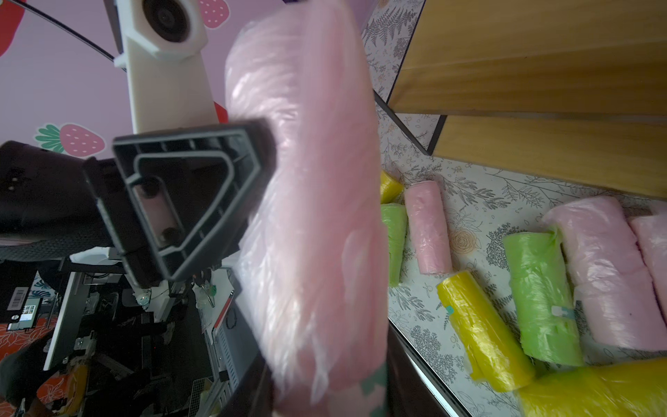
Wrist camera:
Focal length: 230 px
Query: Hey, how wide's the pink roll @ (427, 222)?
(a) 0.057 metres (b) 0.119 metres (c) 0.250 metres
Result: (a) 0.057 metres
